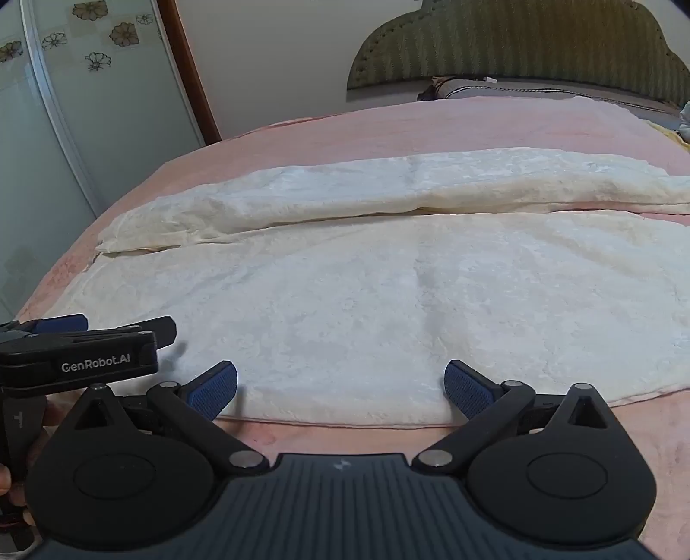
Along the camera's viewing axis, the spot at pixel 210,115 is 146.1 centimetres out.
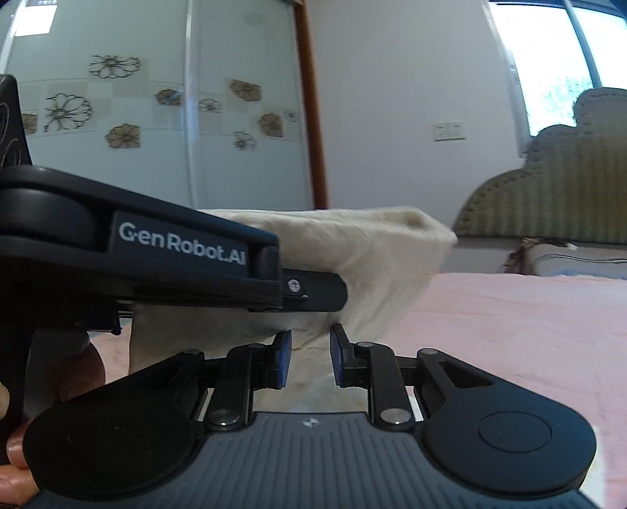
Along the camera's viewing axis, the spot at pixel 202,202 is 110.9 centimetres out.
